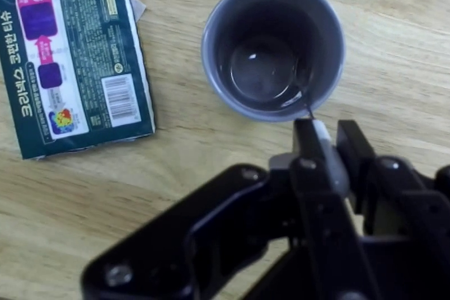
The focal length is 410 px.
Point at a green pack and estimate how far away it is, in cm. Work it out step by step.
Pixel: (69, 56)
Endpoints: (1, 67), (138, 36)
Apparent size = √((138 − 1)² + (67 − 36)²) = 140 px
True size ≈ 11.0 cm
Depth = focal length × true size ÷ apparent size = 410 × 11.0 ÷ 140 = 32.2 cm
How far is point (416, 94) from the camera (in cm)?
37.3
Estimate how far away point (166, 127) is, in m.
0.364
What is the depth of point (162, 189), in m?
0.364
